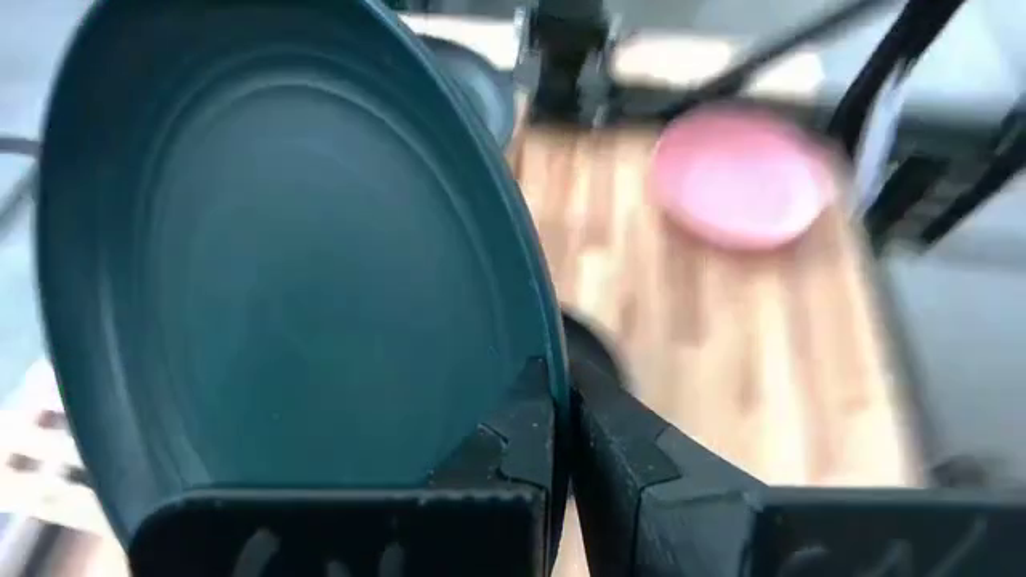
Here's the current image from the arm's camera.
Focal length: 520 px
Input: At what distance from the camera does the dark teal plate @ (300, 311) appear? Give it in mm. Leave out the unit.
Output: 148
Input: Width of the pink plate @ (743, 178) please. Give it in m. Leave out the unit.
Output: 0.218
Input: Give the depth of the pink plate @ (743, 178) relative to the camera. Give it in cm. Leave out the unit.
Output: 63.8
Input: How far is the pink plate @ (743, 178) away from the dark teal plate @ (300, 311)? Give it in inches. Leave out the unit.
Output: 24.2
